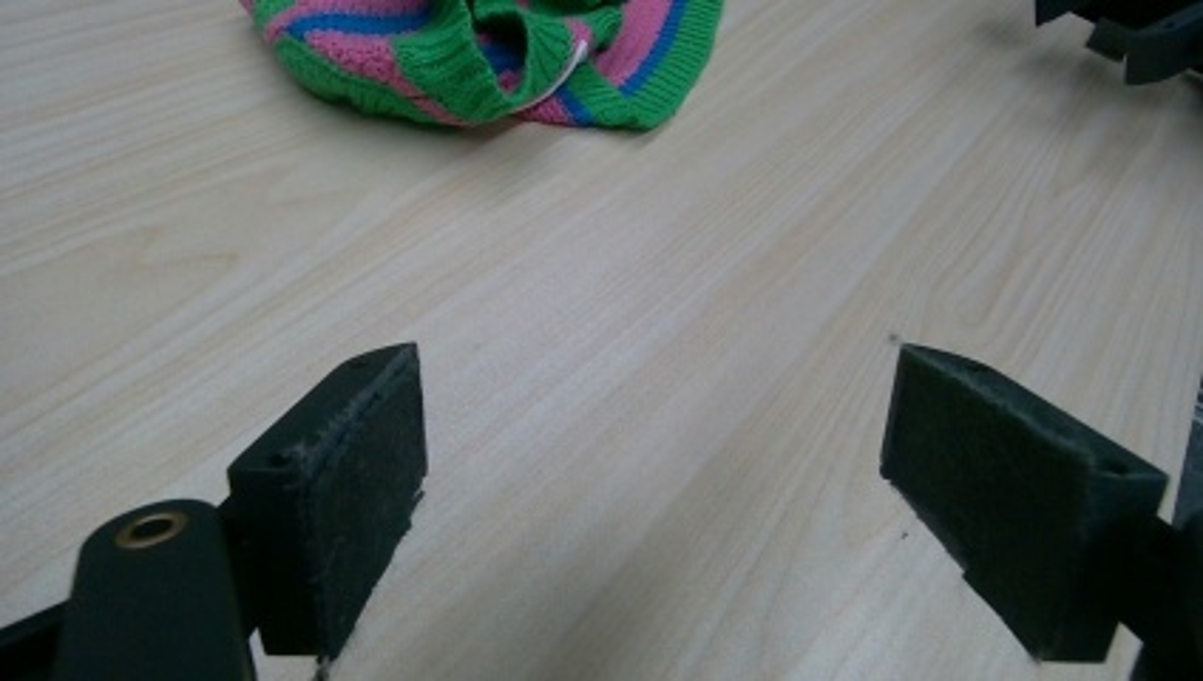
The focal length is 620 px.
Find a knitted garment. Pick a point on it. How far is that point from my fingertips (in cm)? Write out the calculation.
Where the fingertips would meet: pixel (654, 381), depth ≈ 11.4 cm
Knitted garment: pixel (452, 63), depth ≈ 18.3 cm
Ahead = object depth - fingertip depth = 18.3 - 11.4 = 6.9 cm
Right of the fingertips ≈ -5.4 cm
Down from the fingertips ≈ -9.0 cm
Distance = √(ahead² + right² + down²) = √(6.9² + (-5.4)² + (-9.0)²) = 12.6 cm
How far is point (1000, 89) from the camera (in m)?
0.297
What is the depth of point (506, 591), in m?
0.132
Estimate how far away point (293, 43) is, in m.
0.192
